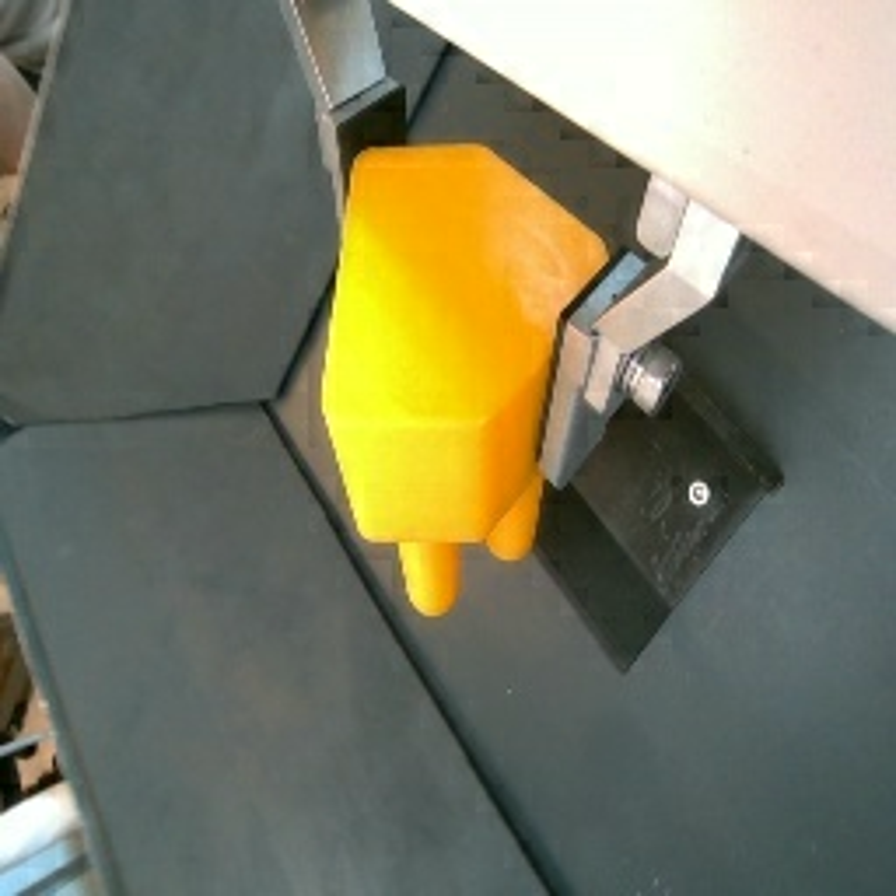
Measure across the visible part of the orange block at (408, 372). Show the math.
Physical span ≈ 4.3 cm
Edges: (326, 357), (543, 397)
Span in pixels = √((543 - 326)² + (397 - 357)²) = 221 px
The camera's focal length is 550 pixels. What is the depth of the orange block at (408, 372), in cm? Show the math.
Distance from the camera = focal length · physical span / span in pixels = 550 · 4.3 / 221 = 10.7 cm
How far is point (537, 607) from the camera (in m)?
0.341
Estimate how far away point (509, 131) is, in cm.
34.8
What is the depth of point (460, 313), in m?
0.107
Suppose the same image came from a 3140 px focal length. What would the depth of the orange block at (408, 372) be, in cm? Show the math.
Distance from the camera = focal length · physical span / span in pixels = 3140 · 4.3 / 221 = 61.1 cm
